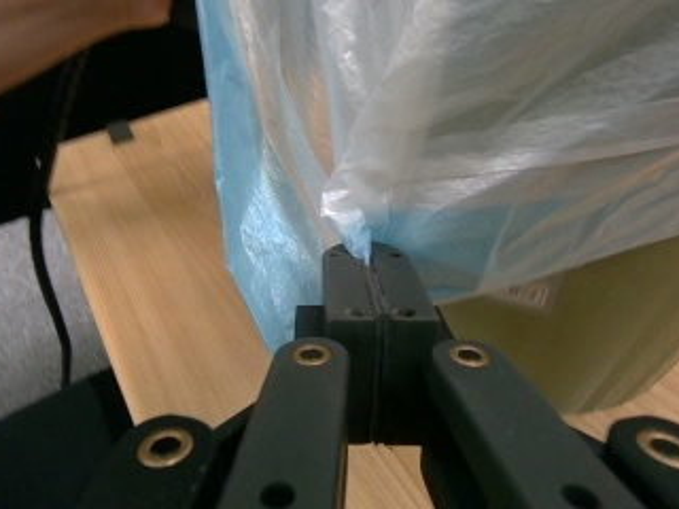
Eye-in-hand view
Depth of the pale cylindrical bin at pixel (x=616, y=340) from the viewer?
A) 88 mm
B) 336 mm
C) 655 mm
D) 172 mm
D) 172 mm

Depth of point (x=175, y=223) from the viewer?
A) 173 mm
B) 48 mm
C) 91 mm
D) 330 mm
D) 330 mm

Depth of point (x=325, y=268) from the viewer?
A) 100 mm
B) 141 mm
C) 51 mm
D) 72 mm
A) 100 mm

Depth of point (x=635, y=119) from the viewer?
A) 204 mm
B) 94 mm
B) 94 mm

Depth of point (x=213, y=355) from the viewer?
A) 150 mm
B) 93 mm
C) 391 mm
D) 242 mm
D) 242 mm

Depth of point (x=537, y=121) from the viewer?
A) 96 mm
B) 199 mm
A) 96 mm

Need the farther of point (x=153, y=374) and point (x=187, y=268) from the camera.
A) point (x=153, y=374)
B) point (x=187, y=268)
B) point (x=187, y=268)

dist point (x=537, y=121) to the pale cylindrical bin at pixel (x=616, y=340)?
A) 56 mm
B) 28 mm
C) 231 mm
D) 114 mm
D) 114 mm

